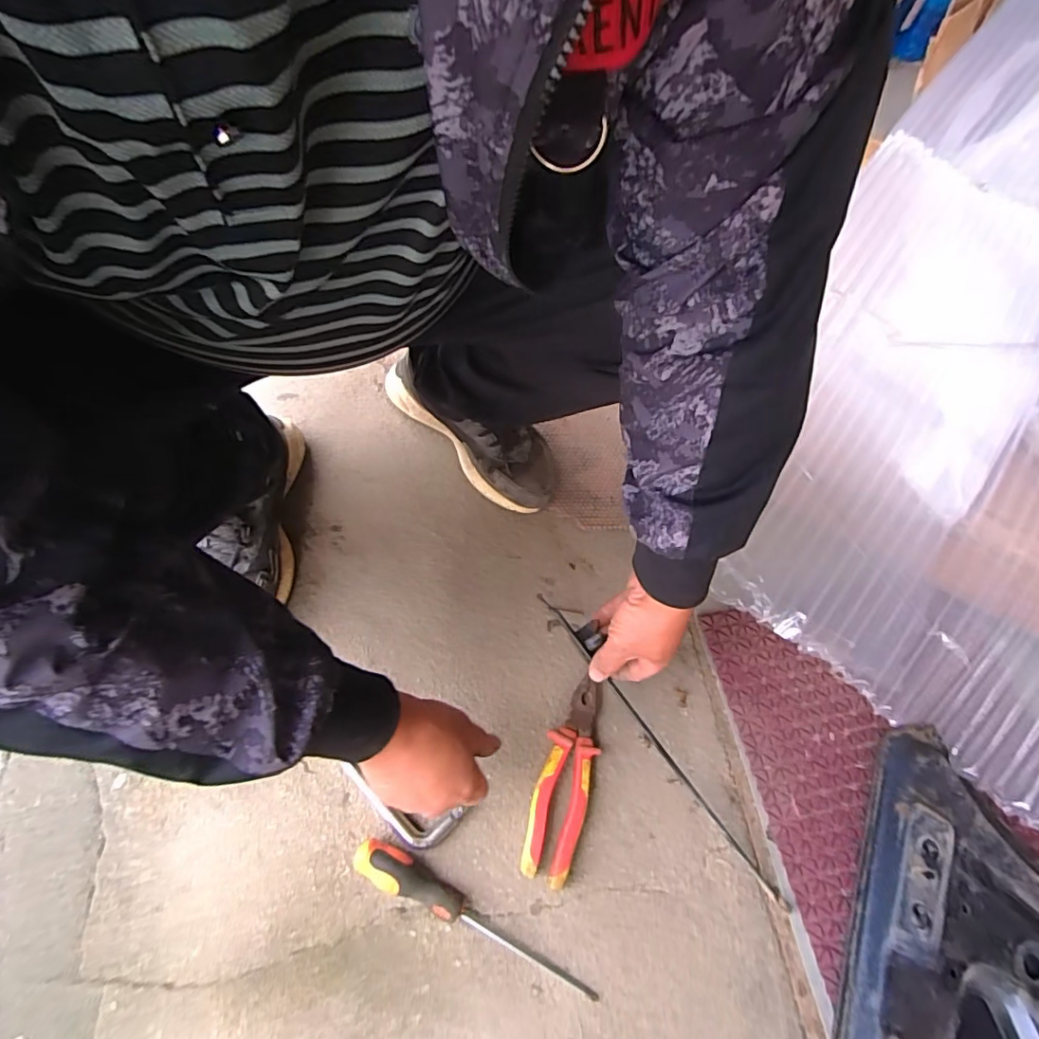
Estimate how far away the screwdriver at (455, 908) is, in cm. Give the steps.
Opposite edges: (353, 857), (596, 992)
Physical span across the line of sight ~ 26.4 cm
Span in the image = sqrt((596 - 353)**2 + (992 - 857)**2) = 278 px
Focal length ~ 540 px
Depth = focal length * physical span / span in the image = 540 * 26.4 / 278 = 51.3 cm
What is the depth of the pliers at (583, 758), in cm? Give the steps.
Opposite edges: (598, 684), (548, 884)
Physical span across the line of sight ~ 22.2 cm
Span in the image = sqrt((598 - 548)**2 + (884 - 684)**2) = 206 px
Depth = focal length * physical span / span in the image = 540 * 22.2 / 206 = 58.2 cm
